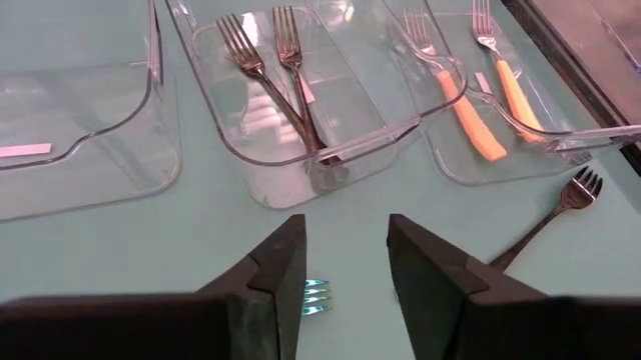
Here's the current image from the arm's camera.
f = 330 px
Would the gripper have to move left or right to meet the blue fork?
left
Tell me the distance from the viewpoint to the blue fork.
around 244mm
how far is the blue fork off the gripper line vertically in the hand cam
111mm down
